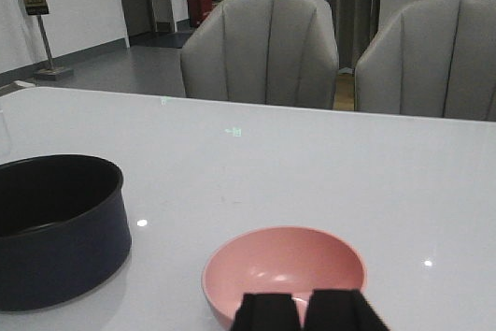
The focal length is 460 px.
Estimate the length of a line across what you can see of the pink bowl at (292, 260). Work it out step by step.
Physical size ≈ 13.5 cm
Opposite edges: (202, 281), (364, 267)
Apparent size = √((364 − 202)² + (281 − 267)²) = 163 px
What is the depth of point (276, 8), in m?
1.389
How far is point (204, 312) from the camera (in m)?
0.422
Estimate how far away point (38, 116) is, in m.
0.900
